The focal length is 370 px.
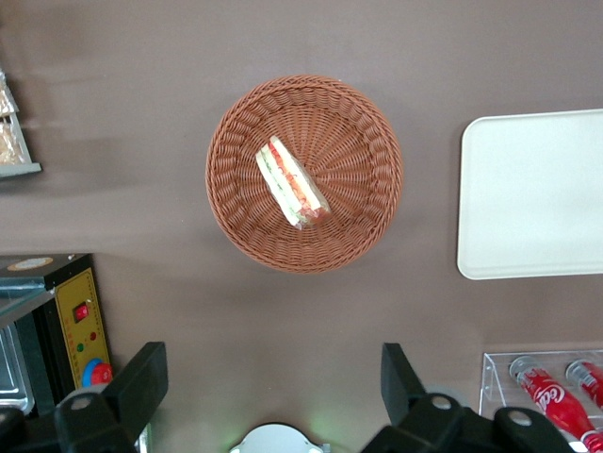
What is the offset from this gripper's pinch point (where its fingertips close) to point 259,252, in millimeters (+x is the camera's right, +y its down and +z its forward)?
(-58, -19, 415)

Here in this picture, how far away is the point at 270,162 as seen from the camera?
534 millimetres

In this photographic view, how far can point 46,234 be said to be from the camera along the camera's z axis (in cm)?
63.5

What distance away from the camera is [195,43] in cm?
55.1

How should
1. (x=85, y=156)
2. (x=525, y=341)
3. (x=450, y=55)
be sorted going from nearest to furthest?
(x=450, y=55) < (x=85, y=156) < (x=525, y=341)

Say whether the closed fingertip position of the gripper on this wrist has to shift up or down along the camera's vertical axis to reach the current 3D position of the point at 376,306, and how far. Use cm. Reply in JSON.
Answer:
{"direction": "down", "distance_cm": 8.0}

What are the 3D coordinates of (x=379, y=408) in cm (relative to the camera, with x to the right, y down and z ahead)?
(14.5, 34.0, 70.1)

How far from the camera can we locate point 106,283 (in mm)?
655

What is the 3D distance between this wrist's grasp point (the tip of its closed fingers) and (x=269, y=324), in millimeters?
515

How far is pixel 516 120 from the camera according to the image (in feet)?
1.84

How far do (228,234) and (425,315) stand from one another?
1.221ft

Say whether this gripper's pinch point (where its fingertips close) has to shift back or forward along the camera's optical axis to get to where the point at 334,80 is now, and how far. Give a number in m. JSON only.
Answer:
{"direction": "forward", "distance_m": 0.339}

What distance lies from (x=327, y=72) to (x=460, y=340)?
0.51 metres

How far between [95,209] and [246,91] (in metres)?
0.33

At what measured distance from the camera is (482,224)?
60.2cm

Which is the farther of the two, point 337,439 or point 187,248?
point 337,439

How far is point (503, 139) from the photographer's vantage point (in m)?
0.57

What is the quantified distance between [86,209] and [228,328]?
1.058 ft

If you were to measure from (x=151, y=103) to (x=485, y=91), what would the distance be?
51.8 cm

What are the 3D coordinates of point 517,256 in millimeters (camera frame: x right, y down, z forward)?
(361, 42, 614)

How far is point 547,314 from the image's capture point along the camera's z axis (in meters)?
0.64

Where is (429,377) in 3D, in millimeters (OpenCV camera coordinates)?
(234, 274, 680)

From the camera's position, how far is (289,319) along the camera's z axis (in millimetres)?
660

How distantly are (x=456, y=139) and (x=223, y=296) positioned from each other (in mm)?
470

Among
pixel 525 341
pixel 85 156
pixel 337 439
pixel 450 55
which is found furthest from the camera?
pixel 337 439

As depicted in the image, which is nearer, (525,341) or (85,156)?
(85,156)

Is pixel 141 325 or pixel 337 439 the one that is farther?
pixel 337 439
